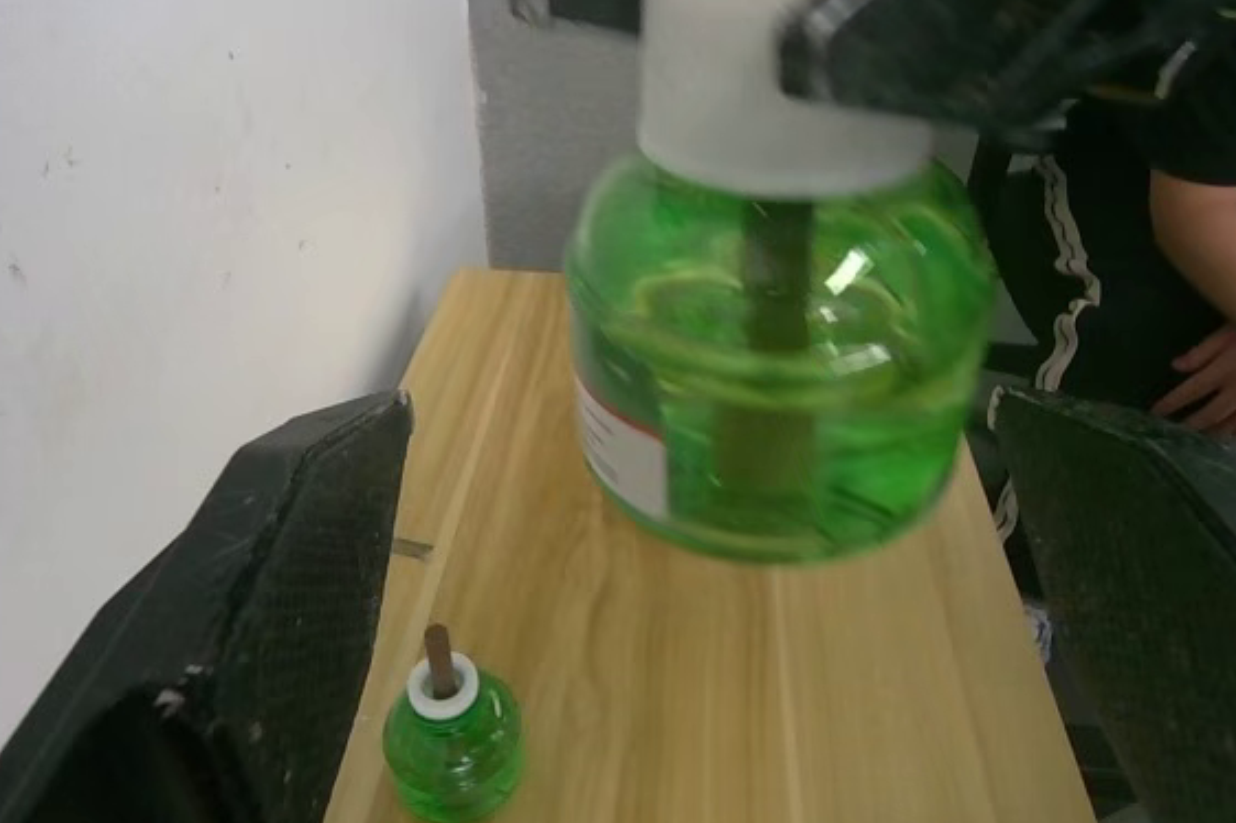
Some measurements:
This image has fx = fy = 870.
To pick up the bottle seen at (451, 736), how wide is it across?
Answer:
Best guess: 4.5 centimetres.
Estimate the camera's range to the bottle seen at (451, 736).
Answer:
Around 27.2 centimetres.
